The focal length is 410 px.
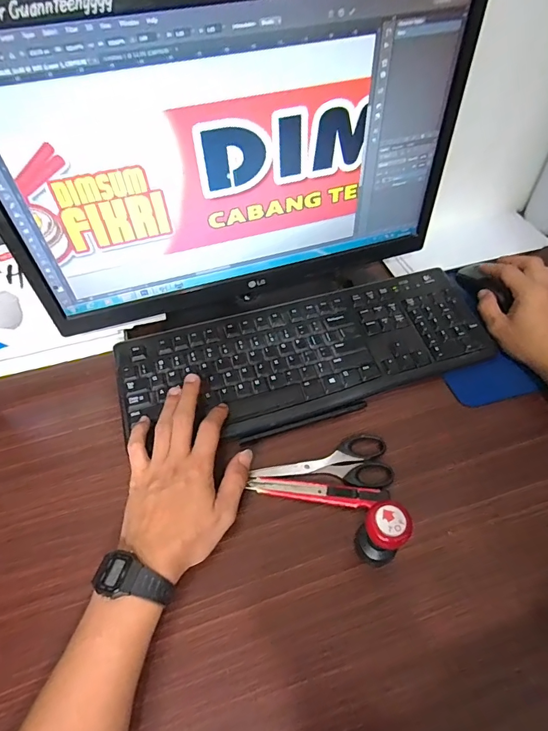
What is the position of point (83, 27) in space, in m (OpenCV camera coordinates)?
(-0.127, -0.226, 0.274)

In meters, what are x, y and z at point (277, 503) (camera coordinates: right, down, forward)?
(0.004, 0.135, 0.401)

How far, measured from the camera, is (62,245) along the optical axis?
0.38 m

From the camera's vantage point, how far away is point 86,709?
0.897 feet

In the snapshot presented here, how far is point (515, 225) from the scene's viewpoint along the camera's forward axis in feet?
2.21

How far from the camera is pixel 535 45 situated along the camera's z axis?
0.51 metres

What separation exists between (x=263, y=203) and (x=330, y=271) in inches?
7.74

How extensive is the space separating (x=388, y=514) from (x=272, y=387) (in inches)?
7.51

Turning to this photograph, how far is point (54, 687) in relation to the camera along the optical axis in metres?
0.28

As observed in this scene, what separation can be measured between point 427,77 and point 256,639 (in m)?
0.51

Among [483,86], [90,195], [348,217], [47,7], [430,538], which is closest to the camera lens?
[47,7]

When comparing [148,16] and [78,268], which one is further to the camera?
[78,268]

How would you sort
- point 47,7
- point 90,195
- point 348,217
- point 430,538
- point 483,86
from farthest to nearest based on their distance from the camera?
point 483,86, point 348,217, point 430,538, point 90,195, point 47,7

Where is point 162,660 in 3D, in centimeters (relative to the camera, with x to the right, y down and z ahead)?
(-8.8, 23.3, 32.6)

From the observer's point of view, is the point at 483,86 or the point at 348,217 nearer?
the point at 348,217

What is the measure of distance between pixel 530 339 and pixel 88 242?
484 mm

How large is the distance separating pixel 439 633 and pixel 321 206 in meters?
0.42

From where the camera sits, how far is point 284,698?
1.048 ft

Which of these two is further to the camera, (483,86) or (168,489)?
(483,86)

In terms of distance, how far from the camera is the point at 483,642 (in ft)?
1.18

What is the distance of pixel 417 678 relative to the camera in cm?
34.3

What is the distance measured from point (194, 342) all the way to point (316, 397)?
0.16m

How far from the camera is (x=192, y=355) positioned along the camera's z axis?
0.48m
